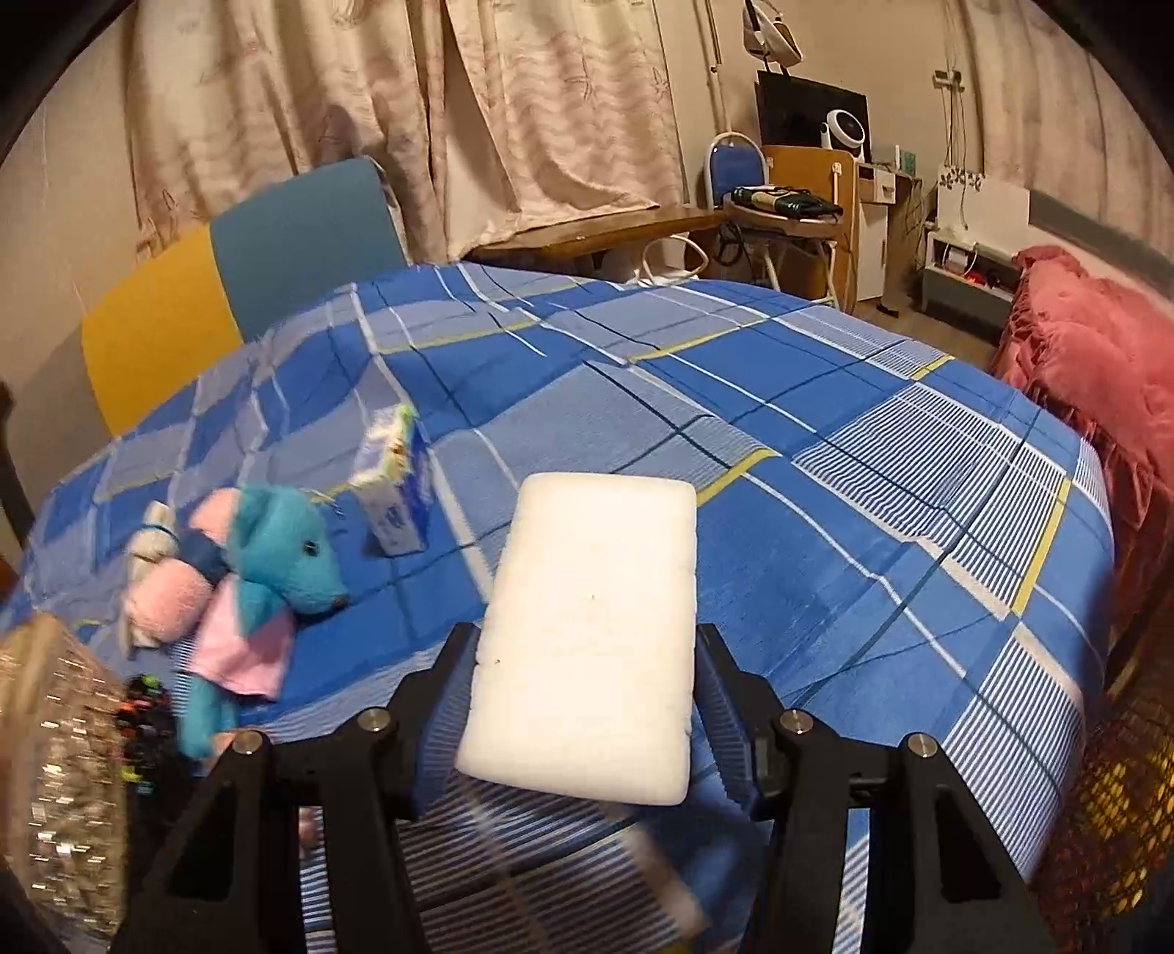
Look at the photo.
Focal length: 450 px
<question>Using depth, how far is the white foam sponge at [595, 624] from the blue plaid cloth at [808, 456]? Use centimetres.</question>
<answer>Roughly 18.2 centimetres</answer>
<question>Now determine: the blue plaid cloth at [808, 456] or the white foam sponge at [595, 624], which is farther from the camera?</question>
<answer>The blue plaid cloth</answer>
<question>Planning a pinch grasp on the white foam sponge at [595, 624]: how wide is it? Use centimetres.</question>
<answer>Roughly 5.7 centimetres</answer>
